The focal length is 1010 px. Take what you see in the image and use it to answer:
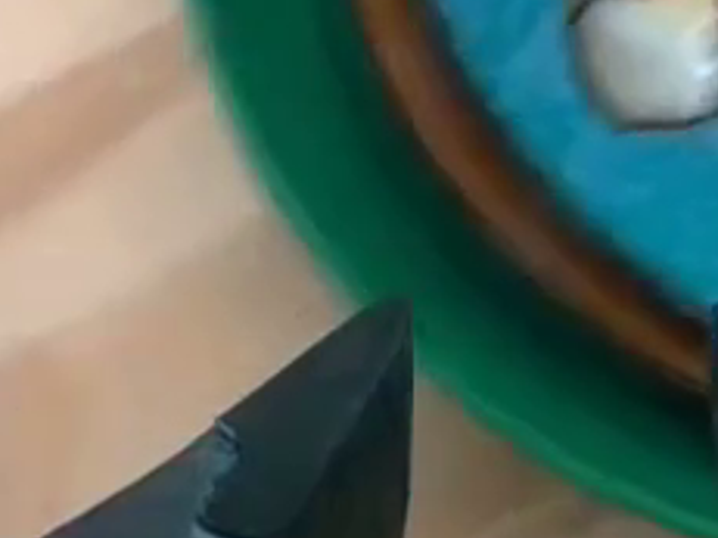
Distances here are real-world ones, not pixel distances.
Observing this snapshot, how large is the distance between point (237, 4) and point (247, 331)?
0.064 metres

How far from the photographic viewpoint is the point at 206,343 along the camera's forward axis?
0.630 feet

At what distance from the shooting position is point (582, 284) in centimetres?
15.2

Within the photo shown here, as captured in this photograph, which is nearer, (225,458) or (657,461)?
(225,458)

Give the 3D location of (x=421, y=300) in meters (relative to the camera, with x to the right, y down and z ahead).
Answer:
(0.009, 0.004, 0.148)

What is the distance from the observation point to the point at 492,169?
0.158m

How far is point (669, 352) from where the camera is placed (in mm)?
147

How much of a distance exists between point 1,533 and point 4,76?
0.286 ft

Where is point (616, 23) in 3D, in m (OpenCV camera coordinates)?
(0.044, -0.041, 0.163)

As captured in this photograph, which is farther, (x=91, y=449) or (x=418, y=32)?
(x=91, y=449)

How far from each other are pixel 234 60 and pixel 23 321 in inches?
2.89

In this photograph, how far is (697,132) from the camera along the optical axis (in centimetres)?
15.8

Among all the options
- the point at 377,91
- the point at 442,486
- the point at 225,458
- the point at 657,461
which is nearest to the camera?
the point at 225,458

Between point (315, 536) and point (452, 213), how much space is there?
9.6 cm

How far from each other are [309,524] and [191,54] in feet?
0.506

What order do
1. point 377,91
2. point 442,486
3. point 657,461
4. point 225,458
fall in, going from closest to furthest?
point 225,458 < point 657,461 < point 377,91 < point 442,486

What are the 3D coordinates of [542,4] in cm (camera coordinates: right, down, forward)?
(3.1, -4.4, 16.5)

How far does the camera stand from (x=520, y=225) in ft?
0.510

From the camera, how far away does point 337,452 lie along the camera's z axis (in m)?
0.072

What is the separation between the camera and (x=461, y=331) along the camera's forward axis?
0.148 meters

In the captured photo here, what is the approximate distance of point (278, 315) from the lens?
0.629ft

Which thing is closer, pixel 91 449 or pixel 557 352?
pixel 557 352
